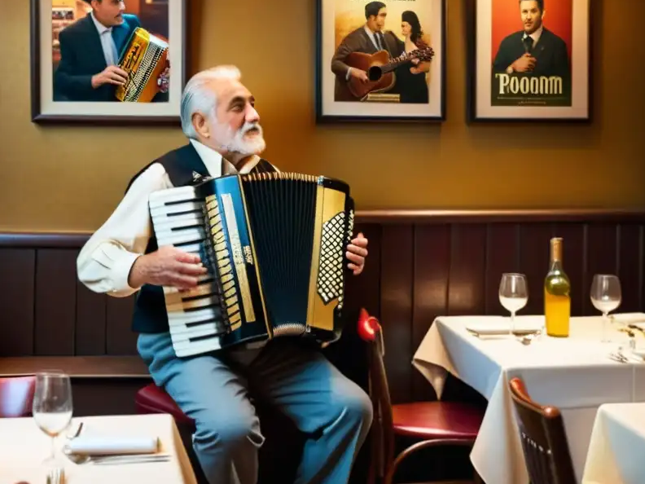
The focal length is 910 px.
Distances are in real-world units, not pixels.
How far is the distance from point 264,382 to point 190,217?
0.62 meters

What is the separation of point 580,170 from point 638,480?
1.96 metres

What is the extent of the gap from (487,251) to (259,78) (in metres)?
1.13

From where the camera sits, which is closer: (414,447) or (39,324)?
(414,447)

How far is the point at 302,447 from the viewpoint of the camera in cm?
345

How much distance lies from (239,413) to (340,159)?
4.22ft

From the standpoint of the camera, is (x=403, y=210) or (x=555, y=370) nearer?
(x=555, y=370)

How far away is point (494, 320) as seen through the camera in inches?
129

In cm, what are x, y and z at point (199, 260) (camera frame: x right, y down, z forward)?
(-36, 5, 266)

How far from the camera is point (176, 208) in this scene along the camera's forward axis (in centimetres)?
265

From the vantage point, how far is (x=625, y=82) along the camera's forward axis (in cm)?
376

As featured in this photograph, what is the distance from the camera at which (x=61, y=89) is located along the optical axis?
11.2 ft

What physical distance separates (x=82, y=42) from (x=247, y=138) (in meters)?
0.87

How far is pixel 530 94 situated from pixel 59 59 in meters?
1.85

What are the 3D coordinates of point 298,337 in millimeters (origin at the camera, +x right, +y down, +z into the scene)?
(-77, 307, 2930)

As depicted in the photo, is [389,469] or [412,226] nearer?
[389,469]

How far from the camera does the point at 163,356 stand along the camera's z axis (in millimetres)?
2885

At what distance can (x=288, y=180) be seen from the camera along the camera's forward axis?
108 inches

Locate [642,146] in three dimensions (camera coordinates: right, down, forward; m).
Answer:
(1.32, -0.40, 3.79)

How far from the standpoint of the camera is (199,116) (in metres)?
3.07

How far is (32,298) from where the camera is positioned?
3453 mm
